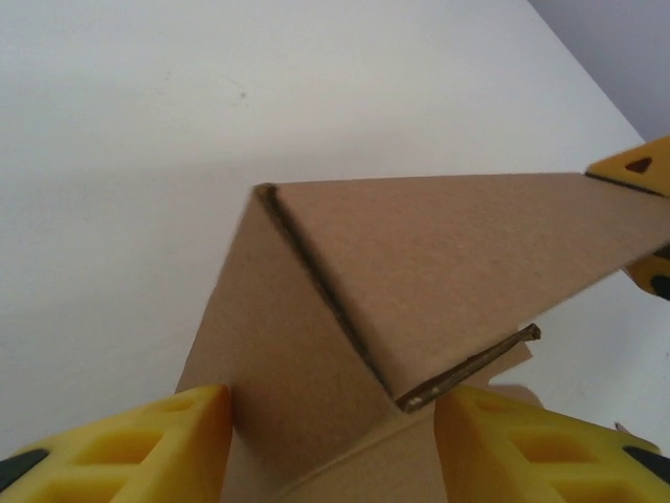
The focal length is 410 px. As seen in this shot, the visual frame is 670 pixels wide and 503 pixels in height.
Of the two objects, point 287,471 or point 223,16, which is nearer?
point 287,471

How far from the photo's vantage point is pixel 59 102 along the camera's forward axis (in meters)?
0.17

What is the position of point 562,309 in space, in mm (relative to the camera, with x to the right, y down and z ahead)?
(150, 38, 264)

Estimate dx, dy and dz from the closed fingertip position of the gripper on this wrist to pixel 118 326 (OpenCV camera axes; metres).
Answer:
(-0.076, -0.009, 0.048)

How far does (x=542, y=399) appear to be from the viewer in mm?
217

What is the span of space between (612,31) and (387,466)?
2.102ft

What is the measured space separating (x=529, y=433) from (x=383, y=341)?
0.129 feet

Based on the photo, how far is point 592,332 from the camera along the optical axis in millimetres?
266

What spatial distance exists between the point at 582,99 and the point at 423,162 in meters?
0.34

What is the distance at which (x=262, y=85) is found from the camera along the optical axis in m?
0.23

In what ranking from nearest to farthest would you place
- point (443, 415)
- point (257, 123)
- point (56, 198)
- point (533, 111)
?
point (443, 415), point (56, 198), point (257, 123), point (533, 111)

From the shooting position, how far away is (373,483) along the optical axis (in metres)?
0.16

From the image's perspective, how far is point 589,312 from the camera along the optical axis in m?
0.28

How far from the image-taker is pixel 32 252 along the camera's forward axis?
0.459 feet

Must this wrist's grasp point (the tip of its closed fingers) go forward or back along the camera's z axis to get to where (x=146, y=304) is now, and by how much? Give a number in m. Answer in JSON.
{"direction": "forward", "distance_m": 0.056}

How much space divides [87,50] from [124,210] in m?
0.09

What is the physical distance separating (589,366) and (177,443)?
0.26 meters

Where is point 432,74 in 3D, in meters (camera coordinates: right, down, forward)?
(0.083, -0.144, 0.334)

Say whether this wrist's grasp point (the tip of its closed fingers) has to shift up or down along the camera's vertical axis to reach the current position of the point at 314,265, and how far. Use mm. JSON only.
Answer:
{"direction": "up", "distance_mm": 32}

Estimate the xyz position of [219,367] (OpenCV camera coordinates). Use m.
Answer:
(-0.025, 0.026, 0.091)

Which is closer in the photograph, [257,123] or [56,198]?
[56,198]

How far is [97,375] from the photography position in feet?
0.43

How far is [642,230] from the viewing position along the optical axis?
3.80 inches

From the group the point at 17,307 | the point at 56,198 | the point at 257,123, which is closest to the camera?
the point at 17,307

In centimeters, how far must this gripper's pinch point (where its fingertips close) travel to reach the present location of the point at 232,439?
2.6

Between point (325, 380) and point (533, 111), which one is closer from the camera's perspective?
point (325, 380)

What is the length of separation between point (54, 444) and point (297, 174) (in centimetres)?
16.6
